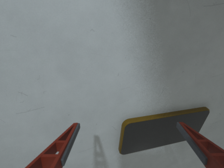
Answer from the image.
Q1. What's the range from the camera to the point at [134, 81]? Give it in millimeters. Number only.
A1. 162

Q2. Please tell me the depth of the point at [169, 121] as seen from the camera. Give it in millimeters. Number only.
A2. 206

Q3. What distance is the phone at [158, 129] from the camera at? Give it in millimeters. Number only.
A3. 209

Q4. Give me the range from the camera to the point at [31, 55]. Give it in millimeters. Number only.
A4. 120

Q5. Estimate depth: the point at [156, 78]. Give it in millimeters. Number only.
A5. 168

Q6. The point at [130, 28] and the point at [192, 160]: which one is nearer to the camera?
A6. point at [130, 28]

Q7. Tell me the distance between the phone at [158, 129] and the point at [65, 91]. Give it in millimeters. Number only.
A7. 145

